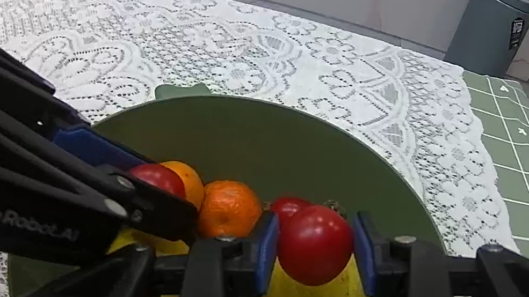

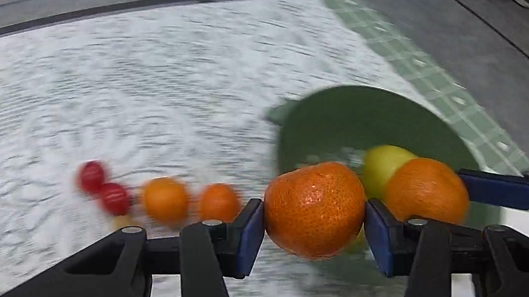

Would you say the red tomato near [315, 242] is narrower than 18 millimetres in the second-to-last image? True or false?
false
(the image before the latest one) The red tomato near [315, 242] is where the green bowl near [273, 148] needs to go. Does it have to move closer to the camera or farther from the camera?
closer
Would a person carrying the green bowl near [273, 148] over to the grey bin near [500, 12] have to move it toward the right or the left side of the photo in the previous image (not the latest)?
right
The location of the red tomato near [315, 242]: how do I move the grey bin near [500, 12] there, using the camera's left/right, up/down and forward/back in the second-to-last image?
633 millimetres to the left, 430 millimetres down, 1108 millimetres back
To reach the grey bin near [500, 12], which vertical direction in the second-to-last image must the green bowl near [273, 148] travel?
up
